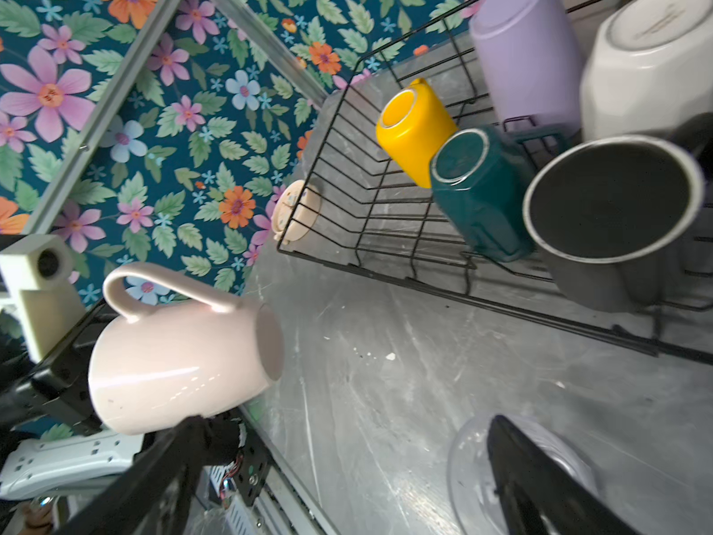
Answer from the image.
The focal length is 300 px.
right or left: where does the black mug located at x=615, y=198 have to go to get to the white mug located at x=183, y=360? left
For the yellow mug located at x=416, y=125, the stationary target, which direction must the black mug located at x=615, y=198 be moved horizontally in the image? left
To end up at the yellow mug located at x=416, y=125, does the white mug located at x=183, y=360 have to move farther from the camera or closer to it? farther
